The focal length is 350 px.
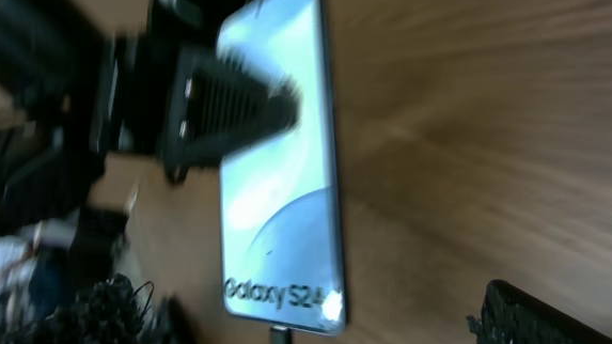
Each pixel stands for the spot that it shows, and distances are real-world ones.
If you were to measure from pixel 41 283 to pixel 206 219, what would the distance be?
3.022 meters

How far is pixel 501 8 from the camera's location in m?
0.280

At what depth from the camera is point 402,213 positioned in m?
0.299

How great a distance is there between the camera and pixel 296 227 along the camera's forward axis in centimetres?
15.0

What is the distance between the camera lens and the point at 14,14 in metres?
0.190

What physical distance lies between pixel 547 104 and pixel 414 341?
0.198 meters

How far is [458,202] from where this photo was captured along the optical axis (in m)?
0.264

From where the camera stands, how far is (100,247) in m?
3.309

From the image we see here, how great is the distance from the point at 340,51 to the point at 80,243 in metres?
3.609

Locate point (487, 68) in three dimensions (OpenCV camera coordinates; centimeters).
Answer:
(14.8, -8.4, 27.5)

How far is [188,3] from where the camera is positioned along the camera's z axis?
192 millimetres

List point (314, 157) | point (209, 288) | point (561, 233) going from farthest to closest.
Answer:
point (209, 288)
point (561, 233)
point (314, 157)

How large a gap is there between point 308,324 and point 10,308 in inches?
115.35

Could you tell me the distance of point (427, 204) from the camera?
0.283 m

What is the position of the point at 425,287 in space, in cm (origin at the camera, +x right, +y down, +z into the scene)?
(9.3, 9.0, 26.6)

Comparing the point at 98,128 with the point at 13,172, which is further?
the point at 13,172

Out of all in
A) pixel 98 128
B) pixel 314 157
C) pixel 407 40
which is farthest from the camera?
pixel 407 40

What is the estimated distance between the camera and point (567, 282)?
0.201m

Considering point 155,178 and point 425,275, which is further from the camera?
point 155,178

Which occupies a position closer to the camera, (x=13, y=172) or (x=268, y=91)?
(x=268, y=91)

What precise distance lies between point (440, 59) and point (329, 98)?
21.6cm

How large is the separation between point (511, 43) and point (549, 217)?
0.460 feet

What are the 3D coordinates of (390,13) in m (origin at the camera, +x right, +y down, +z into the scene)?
(0.093, -0.175, 0.377)
